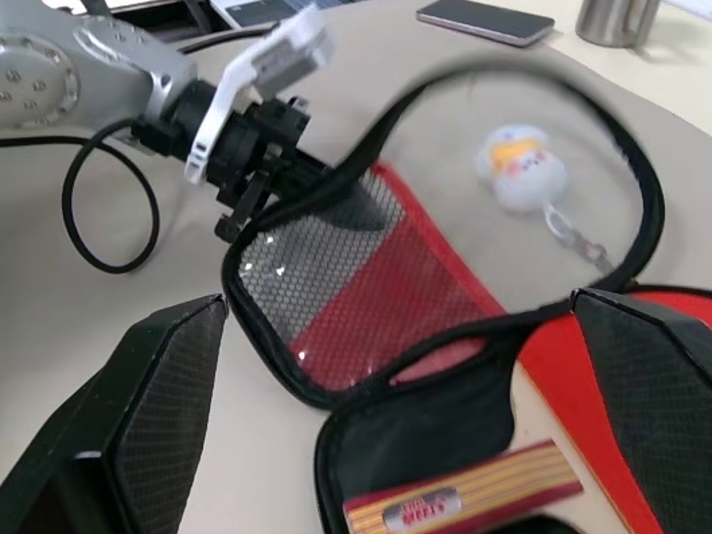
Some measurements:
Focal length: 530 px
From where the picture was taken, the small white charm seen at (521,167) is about 350 mm away.
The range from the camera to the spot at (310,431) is 268 mm.
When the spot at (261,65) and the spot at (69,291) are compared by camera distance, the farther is the spot at (69,291).
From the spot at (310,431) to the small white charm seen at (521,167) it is 214 mm.
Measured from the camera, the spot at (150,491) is 68 mm away.
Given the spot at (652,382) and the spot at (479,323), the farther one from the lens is the spot at (479,323).
